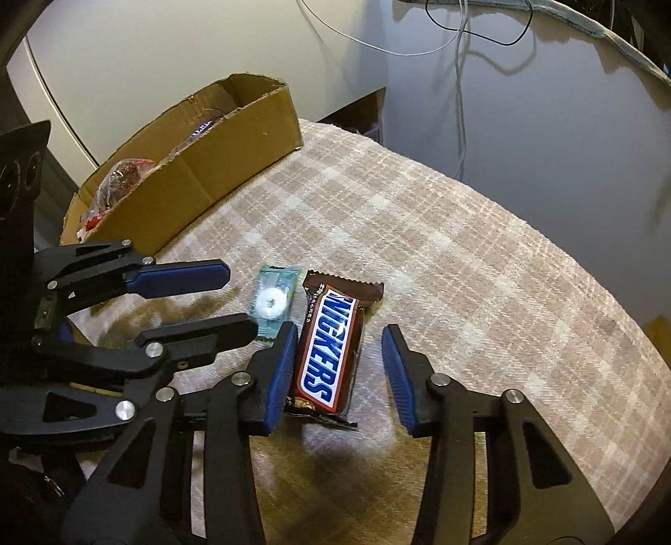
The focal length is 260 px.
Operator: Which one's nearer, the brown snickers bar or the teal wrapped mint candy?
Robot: the brown snickers bar
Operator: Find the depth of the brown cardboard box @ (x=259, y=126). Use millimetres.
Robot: 177 mm
